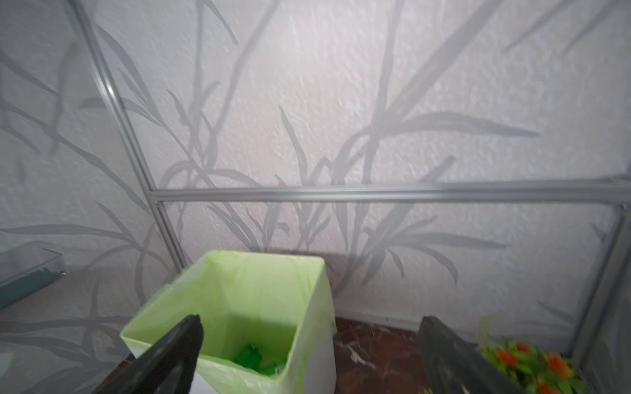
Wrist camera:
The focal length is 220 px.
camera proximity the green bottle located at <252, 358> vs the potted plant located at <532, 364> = potted plant
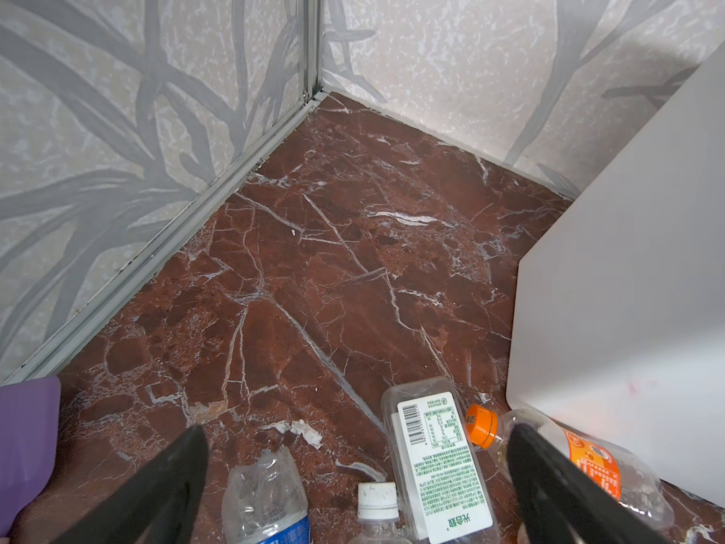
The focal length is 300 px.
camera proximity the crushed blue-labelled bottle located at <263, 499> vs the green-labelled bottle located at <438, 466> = crushed blue-labelled bottle
